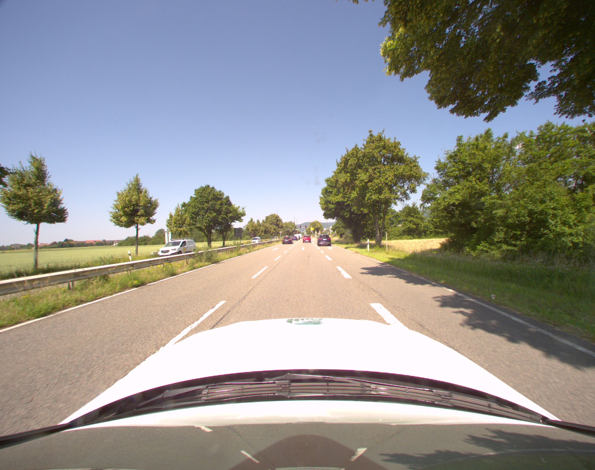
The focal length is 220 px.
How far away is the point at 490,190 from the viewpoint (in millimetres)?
15543

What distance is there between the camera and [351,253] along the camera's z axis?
17910 mm

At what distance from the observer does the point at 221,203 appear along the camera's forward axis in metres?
48.4

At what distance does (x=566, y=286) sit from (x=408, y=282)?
3320mm

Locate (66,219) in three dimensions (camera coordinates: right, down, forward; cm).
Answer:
(-2015, -124, 1910)

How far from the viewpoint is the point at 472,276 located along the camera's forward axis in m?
7.66

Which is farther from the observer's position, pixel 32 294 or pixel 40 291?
pixel 40 291

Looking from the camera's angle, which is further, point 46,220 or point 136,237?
point 136,237

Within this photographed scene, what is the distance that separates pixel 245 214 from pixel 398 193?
141 ft

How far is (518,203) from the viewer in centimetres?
1377

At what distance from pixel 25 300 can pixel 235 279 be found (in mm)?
5136

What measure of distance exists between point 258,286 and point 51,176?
24021 millimetres

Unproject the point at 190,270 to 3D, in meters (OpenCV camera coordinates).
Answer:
(-5.23, 1.72, 10.49)

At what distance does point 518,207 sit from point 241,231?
52.9 m

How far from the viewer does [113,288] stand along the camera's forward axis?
6.48 metres

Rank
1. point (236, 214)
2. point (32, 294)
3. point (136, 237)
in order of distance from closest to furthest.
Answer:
point (32, 294)
point (136, 237)
point (236, 214)

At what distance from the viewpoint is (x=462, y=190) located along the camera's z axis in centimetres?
1719

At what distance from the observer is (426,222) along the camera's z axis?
6321cm

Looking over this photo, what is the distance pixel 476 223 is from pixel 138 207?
115 ft

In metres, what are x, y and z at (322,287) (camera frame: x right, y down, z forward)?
(0.61, 1.55, 6.53)

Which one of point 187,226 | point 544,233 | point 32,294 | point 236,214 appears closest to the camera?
point 32,294

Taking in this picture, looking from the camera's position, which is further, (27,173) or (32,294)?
(27,173)

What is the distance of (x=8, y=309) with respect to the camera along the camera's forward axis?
14.3 ft
